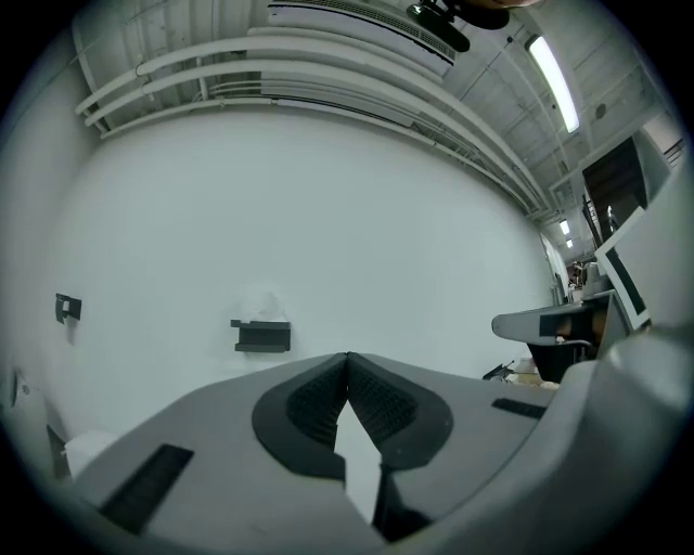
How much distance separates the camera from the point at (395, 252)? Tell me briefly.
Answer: The distance from the camera to the point at (395, 252) is 74.1 centimeters.
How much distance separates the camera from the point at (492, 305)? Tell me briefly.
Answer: The distance from the camera to the point at (492, 305) is 87.5 centimeters.
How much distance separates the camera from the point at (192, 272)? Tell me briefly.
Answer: The distance from the camera to the point at (192, 272) is 47.7 centimeters.
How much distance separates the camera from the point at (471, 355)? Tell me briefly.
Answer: The distance from the camera to the point at (471, 355) is 71.2 centimeters.
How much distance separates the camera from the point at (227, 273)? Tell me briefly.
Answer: The distance from the camera to the point at (227, 273) is 51.6 centimeters.
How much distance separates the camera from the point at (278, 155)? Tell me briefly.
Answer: The distance from the camera to the point at (278, 155) is 72.8 centimeters.
